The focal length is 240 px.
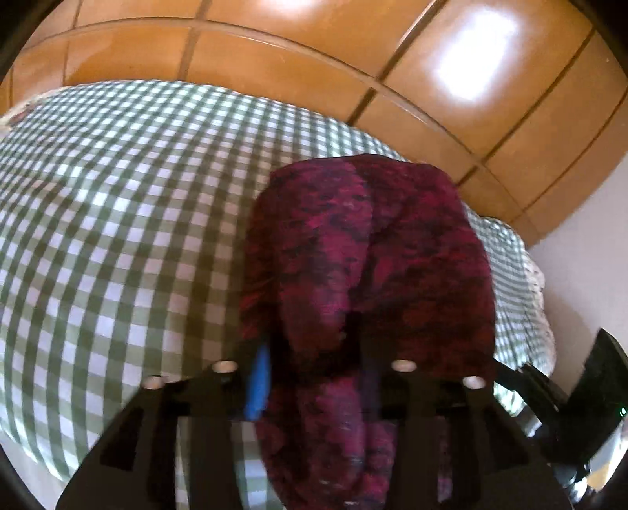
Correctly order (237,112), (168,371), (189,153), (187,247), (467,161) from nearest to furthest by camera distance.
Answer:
(168,371), (187,247), (189,153), (237,112), (467,161)

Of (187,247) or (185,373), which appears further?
(187,247)

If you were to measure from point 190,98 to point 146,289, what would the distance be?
335mm

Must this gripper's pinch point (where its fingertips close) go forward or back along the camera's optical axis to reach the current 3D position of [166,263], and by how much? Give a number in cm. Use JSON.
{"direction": "forward", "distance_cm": 4.1}

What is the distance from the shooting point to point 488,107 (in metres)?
0.39

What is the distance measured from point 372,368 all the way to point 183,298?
14.8 cm

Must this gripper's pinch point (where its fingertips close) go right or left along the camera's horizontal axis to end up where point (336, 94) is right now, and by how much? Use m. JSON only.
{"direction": "right", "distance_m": 0.052}

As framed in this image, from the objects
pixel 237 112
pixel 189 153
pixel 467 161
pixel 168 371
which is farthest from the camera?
pixel 467 161

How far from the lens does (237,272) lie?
201 millimetres

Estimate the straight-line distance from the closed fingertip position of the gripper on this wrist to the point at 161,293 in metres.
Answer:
0.12

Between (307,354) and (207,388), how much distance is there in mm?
51

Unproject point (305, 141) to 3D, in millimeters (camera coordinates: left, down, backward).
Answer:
(12, -193, -361)

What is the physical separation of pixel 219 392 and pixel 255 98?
1.540ft

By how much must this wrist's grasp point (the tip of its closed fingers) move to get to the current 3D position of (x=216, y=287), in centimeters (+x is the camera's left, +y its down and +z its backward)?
(7.7, -1.3, -5.3)

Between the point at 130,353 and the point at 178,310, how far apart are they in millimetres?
51

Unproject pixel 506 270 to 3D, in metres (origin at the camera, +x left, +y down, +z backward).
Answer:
(-0.607, 0.030, -0.580)

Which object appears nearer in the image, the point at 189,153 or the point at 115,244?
the point at 115,244

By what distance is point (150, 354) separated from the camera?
0.13 m

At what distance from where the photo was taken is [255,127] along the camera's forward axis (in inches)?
12.90

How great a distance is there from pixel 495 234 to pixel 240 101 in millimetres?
812

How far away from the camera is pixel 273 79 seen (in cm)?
38.3

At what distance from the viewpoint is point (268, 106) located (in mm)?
376

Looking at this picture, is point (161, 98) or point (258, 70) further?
point (258, 70)

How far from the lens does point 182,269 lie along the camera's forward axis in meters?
0.18

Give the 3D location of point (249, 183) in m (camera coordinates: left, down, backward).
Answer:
(0.072, -0.088, -0.262)

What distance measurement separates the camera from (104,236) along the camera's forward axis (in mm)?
153

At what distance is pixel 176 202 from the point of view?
0.674 feet
